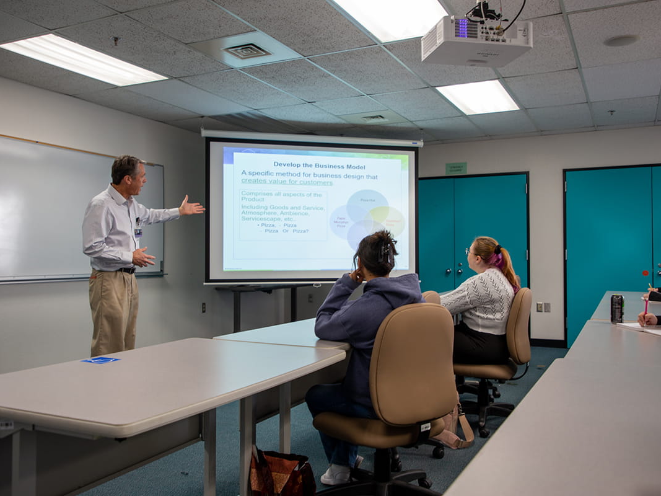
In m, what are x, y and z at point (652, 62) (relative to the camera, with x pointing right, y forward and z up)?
(2.30, 3.71, 1.33)

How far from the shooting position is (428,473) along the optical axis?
2517 mm

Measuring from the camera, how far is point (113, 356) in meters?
1.77

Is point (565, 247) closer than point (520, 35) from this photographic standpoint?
No

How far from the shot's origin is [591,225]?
19.3 feet

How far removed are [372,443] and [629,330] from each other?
1357 mm

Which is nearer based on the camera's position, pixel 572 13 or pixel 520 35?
pixel 520 35

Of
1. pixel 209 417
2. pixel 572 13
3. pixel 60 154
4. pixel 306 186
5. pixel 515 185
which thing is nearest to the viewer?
pixel 209 417

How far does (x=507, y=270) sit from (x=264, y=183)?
2.66 metres

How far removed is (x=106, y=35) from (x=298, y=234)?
97.2 inches

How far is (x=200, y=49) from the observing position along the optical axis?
347 centimetres

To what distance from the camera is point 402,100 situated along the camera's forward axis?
4686 mm

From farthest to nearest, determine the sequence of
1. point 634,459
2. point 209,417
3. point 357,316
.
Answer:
point 357,316 → point 209,417 → point 634,459

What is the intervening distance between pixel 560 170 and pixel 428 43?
428 cm

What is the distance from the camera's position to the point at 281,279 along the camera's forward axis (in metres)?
5.09

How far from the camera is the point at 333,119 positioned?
5.42 m

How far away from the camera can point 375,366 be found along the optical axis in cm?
174

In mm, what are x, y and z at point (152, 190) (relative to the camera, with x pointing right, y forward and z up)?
(-1738, 5069, 558)

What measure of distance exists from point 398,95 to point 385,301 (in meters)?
3.04

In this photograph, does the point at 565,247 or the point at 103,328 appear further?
the point at 565,247

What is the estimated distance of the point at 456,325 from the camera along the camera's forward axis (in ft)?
10.5

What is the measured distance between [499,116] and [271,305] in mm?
3508

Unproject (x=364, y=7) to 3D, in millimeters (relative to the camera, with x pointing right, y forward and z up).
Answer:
(194, 2959, 1366)
